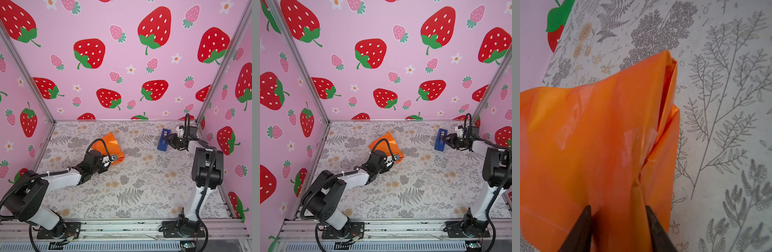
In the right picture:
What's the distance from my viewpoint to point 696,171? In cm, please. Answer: Approx. 13.7 cm
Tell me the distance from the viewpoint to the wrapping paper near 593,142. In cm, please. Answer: Approx. 10.0 cm
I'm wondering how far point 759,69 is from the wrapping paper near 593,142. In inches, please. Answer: Approx. 5.8 in
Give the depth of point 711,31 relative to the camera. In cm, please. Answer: Approx. 16.4 cm
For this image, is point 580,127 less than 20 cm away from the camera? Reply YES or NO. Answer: YES
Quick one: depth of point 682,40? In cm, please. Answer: Approx. 17.6 cm
